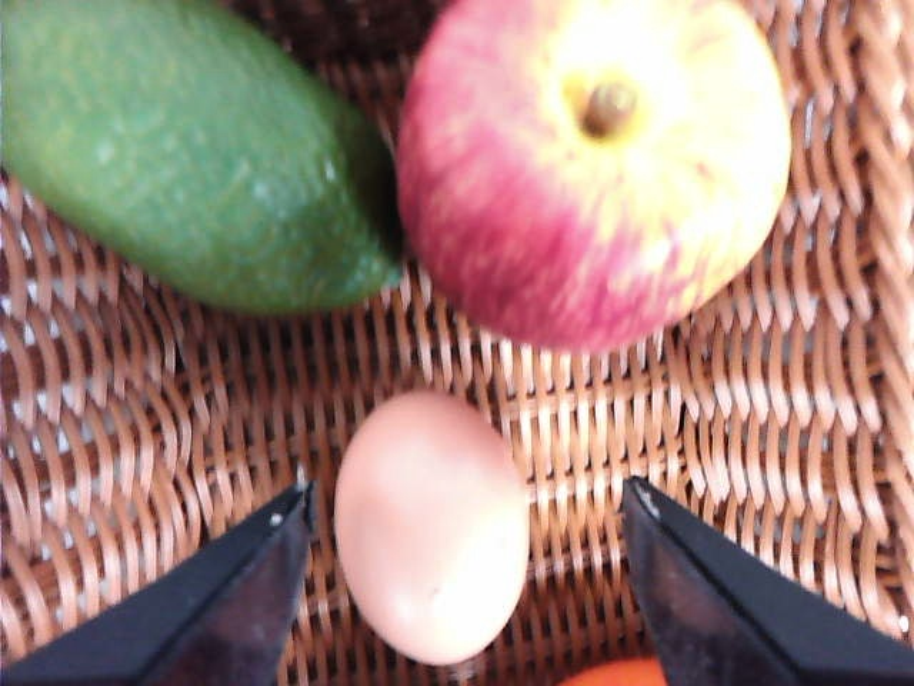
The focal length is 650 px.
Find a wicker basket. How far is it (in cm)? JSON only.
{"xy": [160, 413], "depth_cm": 15.7}
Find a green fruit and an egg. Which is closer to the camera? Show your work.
Green fruit: pixel (173, 135), depth: about 10.8 cm
Egg: pixel (430, 506), depth: about 13.3 cm
Depths: 10.8 < 13.3
Answer: green fruit
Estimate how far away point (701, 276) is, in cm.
10.8
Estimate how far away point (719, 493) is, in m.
0.168
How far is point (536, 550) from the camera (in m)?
0.175
